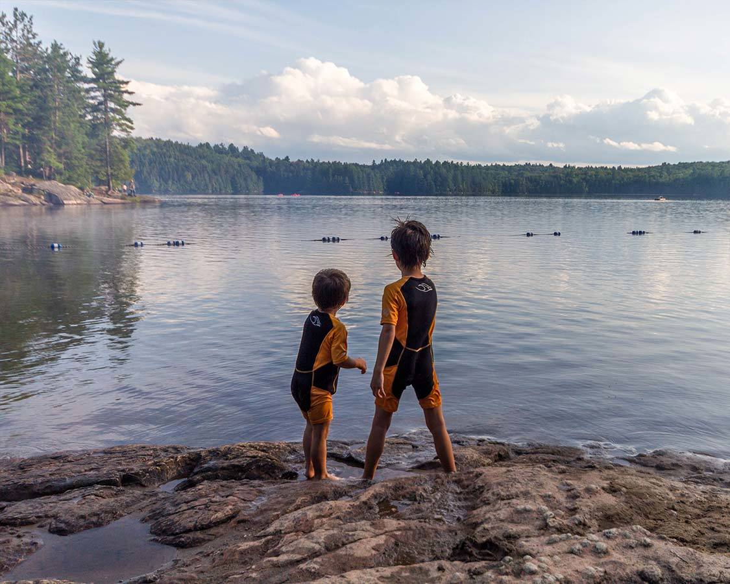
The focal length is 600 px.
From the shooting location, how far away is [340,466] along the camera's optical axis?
6.41 meters

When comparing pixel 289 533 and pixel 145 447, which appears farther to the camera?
pixel 145 447

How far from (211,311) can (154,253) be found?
16330 mm

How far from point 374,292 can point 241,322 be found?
5647 millimetres

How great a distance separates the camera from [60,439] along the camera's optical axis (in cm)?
758

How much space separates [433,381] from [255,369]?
5.78 metres

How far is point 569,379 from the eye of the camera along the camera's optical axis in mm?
10078

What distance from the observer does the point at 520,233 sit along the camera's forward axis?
46.9 meters

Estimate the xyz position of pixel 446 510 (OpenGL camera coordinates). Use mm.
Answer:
(647, -1727, -4727)

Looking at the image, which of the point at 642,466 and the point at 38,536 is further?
the point at 642,466

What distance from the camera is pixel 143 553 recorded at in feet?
14.5

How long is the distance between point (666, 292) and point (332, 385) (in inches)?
677

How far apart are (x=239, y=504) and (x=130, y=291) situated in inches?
623

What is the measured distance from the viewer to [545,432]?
7.79 m

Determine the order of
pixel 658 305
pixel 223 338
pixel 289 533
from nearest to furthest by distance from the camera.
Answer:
1. pixel 289 533
2. pixel 223 338
3. pixel 658 305

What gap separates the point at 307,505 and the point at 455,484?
4.35 ft

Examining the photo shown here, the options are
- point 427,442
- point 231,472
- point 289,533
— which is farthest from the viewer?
point 427,442

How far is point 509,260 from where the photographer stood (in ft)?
95.0

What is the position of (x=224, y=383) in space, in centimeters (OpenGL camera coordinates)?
(-232, -151, -984)

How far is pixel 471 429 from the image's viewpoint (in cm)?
789

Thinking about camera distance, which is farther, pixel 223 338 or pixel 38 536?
pixel 223 338

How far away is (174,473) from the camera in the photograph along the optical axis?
6.08 meters

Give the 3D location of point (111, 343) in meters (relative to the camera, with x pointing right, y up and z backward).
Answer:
(-5.29, -1.08, -12.47)
